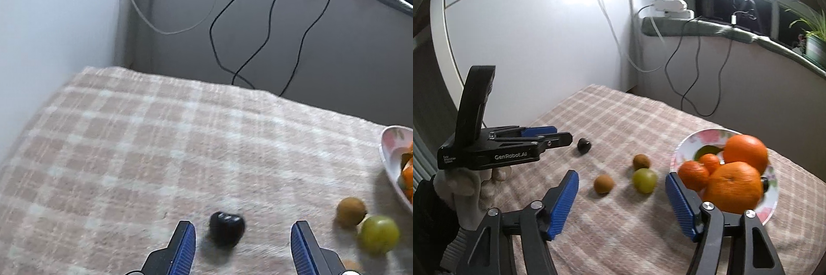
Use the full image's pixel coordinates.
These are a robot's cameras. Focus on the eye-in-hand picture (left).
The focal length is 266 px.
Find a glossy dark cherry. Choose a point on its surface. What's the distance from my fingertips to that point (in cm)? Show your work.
Where the fingertips would meet: at (243, 229), depth: about 13.1 cm
Glossy dark cherry: at (227, 227), depth: about 16.9 cm
Forward = object depth - fingertip depth = 16.9 - 13.1 = 3.8 cm
Right of the fingertips: about -1.0 cm
Down from the fingertips: about 1.0 cm
Distance = sqrt(forward^2 + right^2 + down^2) = sqrt(3.8^2 + (-1.0)^2 + 1.0^2) = 4.1 cm
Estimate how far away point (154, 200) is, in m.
0.186
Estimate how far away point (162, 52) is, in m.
0.545
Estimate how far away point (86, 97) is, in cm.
24.6
